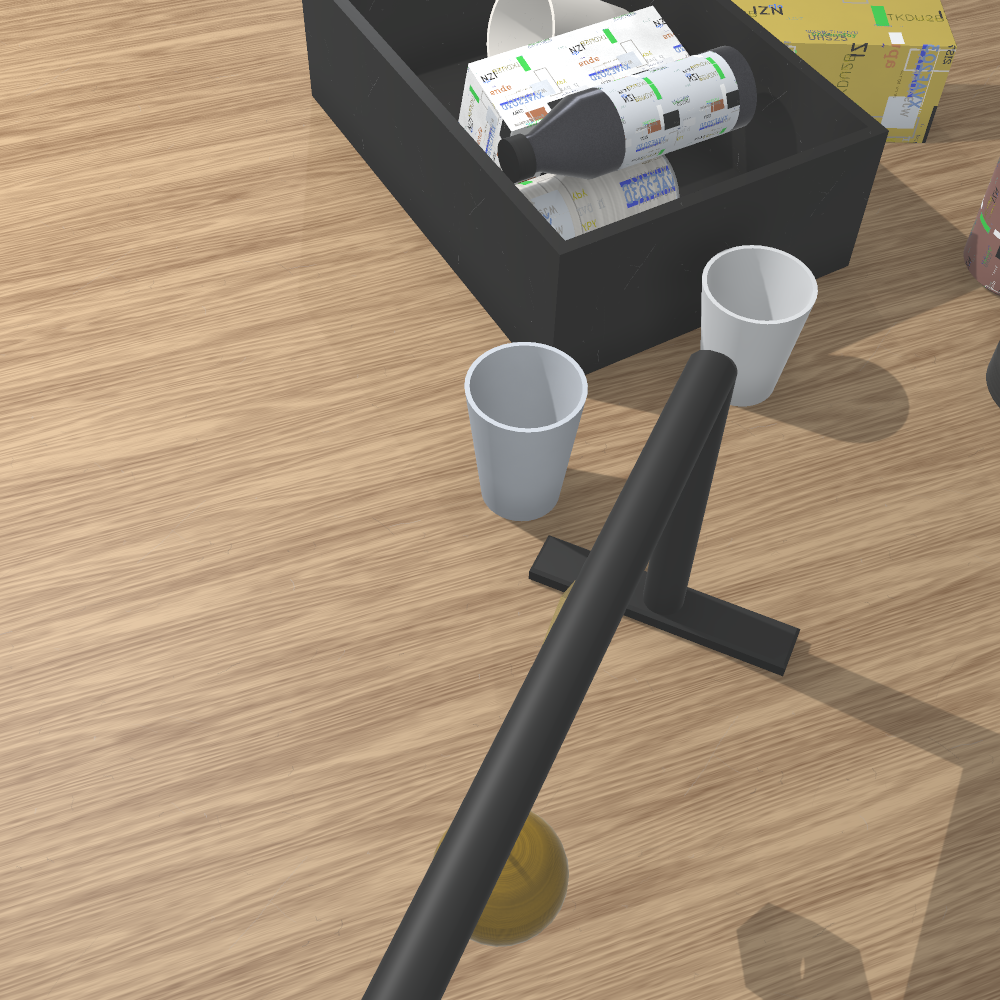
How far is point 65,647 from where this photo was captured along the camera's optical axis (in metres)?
0.765

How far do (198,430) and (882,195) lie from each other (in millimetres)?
558

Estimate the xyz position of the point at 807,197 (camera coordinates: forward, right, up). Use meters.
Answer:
(0.895, 0.208, 0.205)

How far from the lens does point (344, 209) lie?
3.315 feet

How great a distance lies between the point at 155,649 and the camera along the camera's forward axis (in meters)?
0.766

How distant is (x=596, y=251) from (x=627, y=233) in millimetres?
23

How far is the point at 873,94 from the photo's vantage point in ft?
3.413

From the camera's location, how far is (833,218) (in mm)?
929

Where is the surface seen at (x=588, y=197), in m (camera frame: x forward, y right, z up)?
(0.926, 0.062, 0.212)

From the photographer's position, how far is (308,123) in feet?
3.529

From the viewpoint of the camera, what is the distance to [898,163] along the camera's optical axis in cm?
106.0

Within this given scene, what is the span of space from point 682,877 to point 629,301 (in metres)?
0.377

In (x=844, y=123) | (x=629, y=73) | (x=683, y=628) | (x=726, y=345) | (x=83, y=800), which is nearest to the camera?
(x=83, y=800)

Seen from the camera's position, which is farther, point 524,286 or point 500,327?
point 500,327

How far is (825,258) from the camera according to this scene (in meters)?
0.960

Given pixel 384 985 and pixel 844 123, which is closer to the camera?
pixel 384 985

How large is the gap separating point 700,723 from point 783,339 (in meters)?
0.254

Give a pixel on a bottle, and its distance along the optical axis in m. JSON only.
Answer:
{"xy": [636, 118], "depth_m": 0.894}
